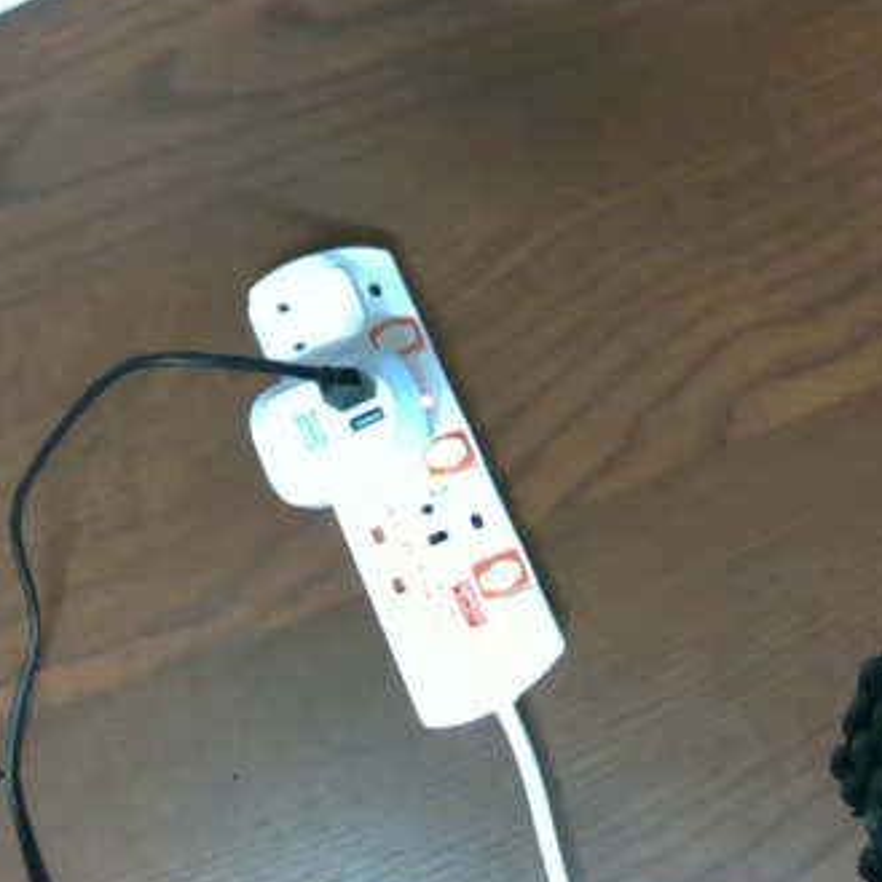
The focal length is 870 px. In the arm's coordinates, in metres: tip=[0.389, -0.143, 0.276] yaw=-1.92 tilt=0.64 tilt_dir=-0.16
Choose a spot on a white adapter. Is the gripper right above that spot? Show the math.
White adapter: pixel (368, 449)
Going straight down, the gripper lands at: (467, 661)
Gap right in the picture ~ -0.035 m
Gap up in the picture ~ 0.080 m
Picture right, in the arm's axes = (cos(yaw), sin(yaw)) = (cos(-1.92), sin(-1.92)) = (-0.342, -0.940)
Picture up, in the arm's axes = (-sin(yaw), cos(yaw)) = (0.940, -0.342)
Move = gap right * picture right + gap up * picture up = -0.035 * (-0.342, -0.940) + 0.080 * (0.940, -0.342) = (0.087, 0.006) m
Goal = tip + move = (0.389, -0.143) + (0.087, 0.006) = (0.476, -0.137) m
Distance to move = sqrt(0.087**2 + 0.006**2) = 0.087 m
Lined up (within 0.02 m)? 0.087 >= 0.02, so no
